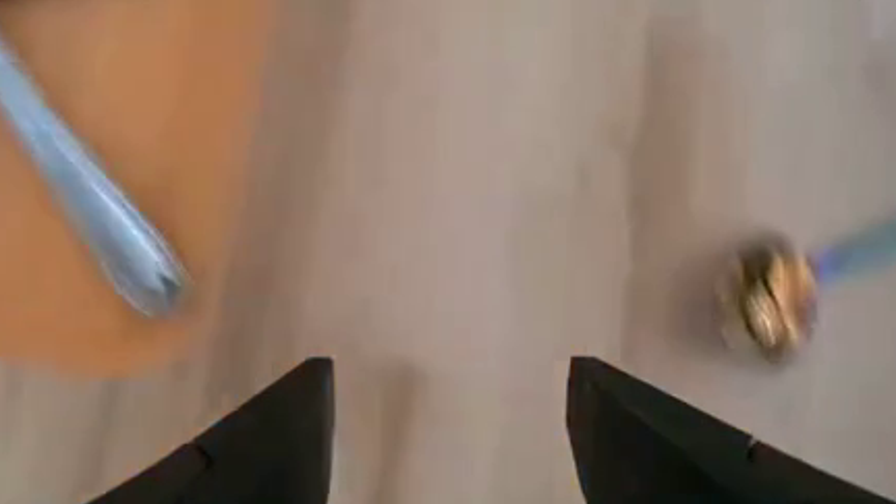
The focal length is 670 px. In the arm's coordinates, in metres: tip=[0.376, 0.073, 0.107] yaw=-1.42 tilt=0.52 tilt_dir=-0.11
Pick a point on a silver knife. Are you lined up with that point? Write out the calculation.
Silver knife: at (127, 256)
Where the gripper would land: (373, 385)
Gap right in the image ~ -0.079 m
Gap up in the image ~ 0.040 m
Image right, in the arm's axes = (cos(yaw), sin(yaw)) = (cos(-1.42), sin(-1.42)) = (0.150, -0.989)
Image up, in the arm's axes = (-sin(yaw), cos(yaw)) = (0.989, 0.150)
Move = gap right * image right + gap up * image up = -0.079 * (0.150, -0.989) + 0.040 * (0.989, 0.150) = (0.028, 0.084) m
Goal = tip + move = (0.376, 0.073) + (0.028, 0.084) = (0.404, 0.157) m
Distance to move = sqrt(0.028**2 + 0.084**2) = 0.089 m
Lined up (within 0.02 m)? 0.089 >= 0.02, so no
